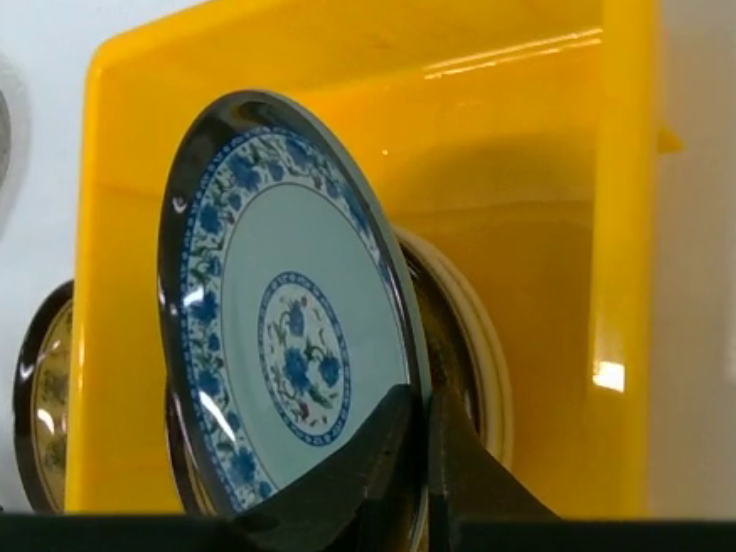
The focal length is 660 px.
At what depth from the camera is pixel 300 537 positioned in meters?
0.066

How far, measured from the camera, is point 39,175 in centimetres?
46.3

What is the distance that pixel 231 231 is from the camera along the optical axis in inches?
8.03

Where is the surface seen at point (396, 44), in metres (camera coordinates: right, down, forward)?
(0.011, -0.087, 0.253)

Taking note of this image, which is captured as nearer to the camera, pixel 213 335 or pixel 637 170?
pixel 637 170

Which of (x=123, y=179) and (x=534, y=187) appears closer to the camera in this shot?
(x=534, y=187)

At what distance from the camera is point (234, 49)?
275mm

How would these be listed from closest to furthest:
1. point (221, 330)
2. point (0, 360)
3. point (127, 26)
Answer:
1. point (221, 330)
2. point (127, 26)
3. point (0, 360)

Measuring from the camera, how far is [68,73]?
17.67 inches

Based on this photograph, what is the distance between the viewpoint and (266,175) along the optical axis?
0.188m

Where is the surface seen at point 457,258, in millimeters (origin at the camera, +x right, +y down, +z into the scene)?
(34, -6, 248)

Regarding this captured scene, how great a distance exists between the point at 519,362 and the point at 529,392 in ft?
0.037

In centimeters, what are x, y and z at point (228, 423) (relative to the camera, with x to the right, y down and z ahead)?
(-4.4, 4.7, 21.4)

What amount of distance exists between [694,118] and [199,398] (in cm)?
18.1

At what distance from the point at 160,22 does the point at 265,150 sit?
0.127 metres

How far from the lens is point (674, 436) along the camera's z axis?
193 mm

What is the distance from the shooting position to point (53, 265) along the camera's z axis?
0.443 metres

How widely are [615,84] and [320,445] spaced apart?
0.404ft

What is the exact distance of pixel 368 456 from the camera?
3.86 inches

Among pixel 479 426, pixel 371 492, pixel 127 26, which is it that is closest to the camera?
pixel 371 492

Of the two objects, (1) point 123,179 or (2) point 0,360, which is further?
(2) point 0,360

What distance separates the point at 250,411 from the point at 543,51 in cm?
15.8

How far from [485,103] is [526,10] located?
37 mm
